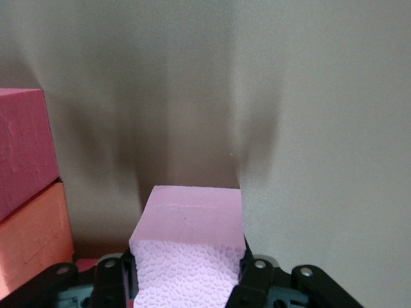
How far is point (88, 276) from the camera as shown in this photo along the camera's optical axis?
0.100 metres

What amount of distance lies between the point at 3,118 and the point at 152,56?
0.084 m

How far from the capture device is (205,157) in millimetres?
165

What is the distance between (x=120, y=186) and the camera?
0.173m

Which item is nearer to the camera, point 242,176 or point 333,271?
point 242,176

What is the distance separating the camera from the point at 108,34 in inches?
5.52

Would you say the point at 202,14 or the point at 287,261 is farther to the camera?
the point at 287,261

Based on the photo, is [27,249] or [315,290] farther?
[27,249]

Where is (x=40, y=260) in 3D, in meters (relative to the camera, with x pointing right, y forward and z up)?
(-0.104, 0.153, -0.065)

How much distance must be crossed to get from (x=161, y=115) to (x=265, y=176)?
0.080 metres

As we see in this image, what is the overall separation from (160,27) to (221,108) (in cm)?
5.8

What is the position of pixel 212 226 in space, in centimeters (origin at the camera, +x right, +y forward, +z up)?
(0.2, 12.9, -3.6)

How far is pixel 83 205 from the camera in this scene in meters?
0.179

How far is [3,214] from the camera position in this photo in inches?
4.93

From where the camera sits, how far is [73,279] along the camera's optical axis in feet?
0.314

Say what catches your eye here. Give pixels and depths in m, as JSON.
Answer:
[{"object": "pink block", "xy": [192, 211], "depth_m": 0.140}]

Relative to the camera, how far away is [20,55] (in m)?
0.145

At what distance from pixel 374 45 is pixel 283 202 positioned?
0.364ft
